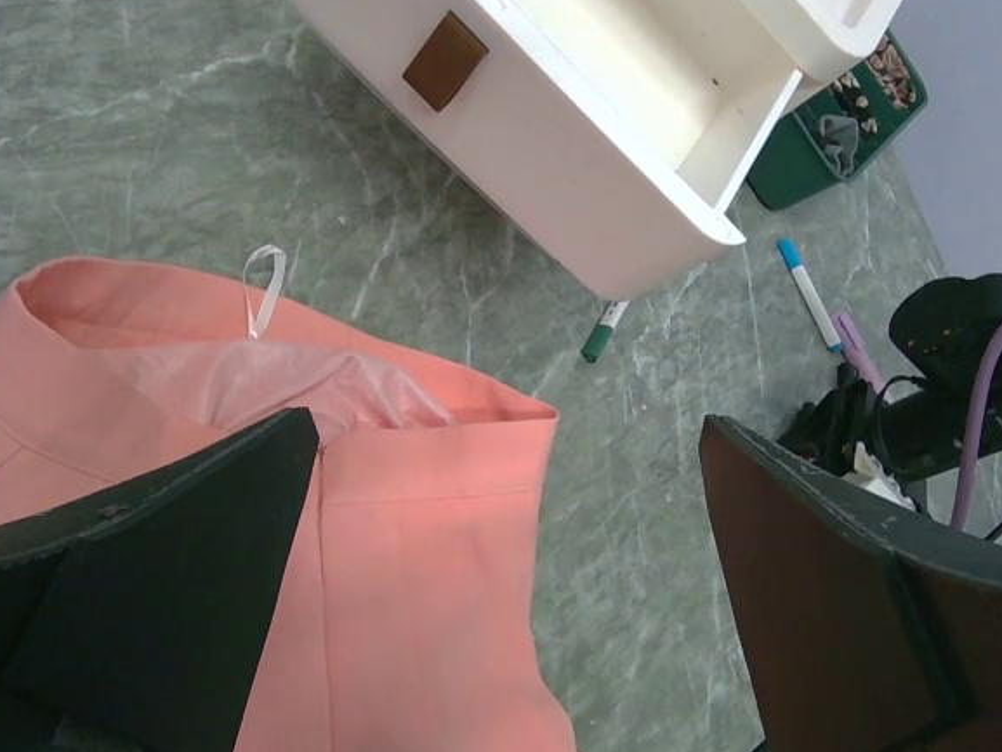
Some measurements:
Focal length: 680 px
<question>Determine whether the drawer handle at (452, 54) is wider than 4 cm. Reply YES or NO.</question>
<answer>NO</answer>
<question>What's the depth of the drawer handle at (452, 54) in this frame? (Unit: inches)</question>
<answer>10.1 in or so.</answer>
